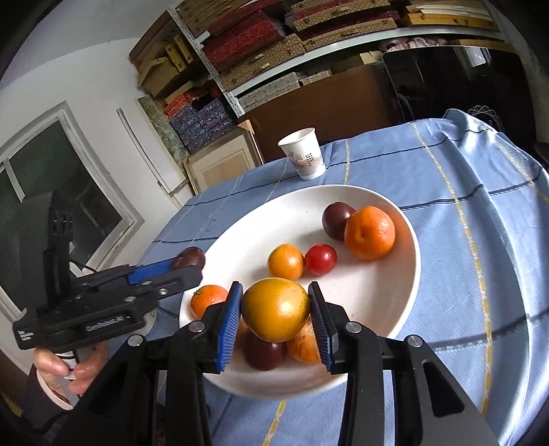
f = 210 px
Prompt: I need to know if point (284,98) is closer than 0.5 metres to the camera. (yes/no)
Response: no

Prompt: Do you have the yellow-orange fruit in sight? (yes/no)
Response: yes

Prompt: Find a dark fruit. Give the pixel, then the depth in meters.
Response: (263,350), 0.134 metres

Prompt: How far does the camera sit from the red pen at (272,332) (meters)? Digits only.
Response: not in the image

